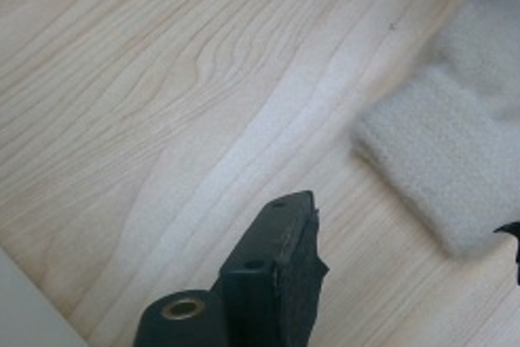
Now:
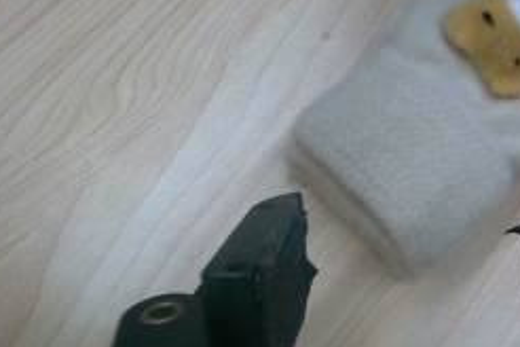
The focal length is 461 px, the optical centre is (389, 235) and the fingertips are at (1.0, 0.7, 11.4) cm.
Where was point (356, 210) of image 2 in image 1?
[404, 195]
